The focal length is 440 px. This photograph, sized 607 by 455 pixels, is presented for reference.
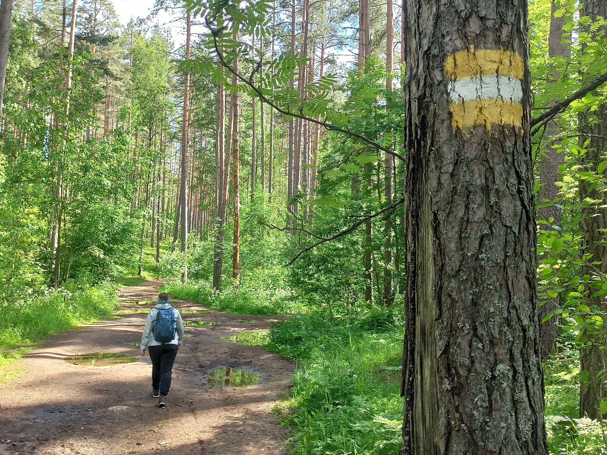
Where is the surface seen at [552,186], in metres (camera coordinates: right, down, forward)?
(4.40, -0.73, 7.77)

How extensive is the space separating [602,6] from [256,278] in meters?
18.6

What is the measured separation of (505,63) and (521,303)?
861 mm

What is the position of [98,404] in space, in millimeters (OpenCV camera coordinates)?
(-3014, 2603, 6521)

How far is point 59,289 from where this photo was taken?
46.7 ft

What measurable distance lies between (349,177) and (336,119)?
212 cm

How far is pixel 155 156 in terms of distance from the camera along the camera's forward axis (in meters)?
24.6

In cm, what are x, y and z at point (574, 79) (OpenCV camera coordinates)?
(172, -94, 279)

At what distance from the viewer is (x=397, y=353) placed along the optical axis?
7.94 m

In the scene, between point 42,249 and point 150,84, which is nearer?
point 42,249

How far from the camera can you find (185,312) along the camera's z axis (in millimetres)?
16611

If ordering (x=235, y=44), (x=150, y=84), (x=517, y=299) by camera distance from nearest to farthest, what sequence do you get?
(x=517, y=299) < (x=235, y=44) < (x=150, y=84)

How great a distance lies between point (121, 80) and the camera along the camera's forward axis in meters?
33.1

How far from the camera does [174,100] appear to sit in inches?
1677

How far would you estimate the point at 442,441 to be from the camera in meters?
1.53

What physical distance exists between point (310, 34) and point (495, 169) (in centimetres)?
2446

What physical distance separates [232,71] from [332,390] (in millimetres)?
5166

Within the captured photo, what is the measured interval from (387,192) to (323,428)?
25.0 ft

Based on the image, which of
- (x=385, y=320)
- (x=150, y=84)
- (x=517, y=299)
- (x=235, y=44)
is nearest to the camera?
(x=517, y=299)

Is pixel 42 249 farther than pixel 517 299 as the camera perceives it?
Yes

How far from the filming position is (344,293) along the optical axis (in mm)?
12636

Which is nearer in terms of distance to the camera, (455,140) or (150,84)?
(455,140)

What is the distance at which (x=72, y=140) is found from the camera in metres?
15.1
